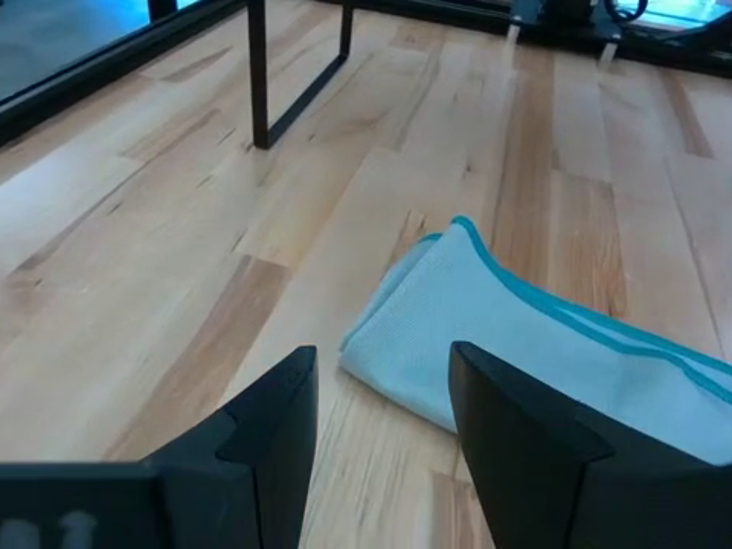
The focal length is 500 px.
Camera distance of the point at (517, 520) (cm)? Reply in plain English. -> Measured from the camera, the point at (517, 520) is 7.6 cm away.
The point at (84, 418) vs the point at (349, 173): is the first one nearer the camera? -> Yes
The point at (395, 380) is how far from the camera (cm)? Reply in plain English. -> Measured from the camera, the point at (395, 380) is 21.1 cm away.
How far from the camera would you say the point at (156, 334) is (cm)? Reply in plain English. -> The camera sees the point at (156, 334) at a depth of 22.2 cm.
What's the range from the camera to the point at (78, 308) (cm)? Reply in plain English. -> The estimated depth of the point at (78, 308) from the camera is 22.7 cm.
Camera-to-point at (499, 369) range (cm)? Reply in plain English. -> Along the camera's viewing axis, the point at (499, 369) is 9.1 cm out.
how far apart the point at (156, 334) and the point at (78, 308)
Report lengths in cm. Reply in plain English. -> Measured point to point, the point at (156, 334) and the point at (78, 308) are 4.2 cm apart.
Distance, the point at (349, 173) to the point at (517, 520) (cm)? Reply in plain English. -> The point at (349, 173) and the point at (517, 520) are 28.9 cm apart.
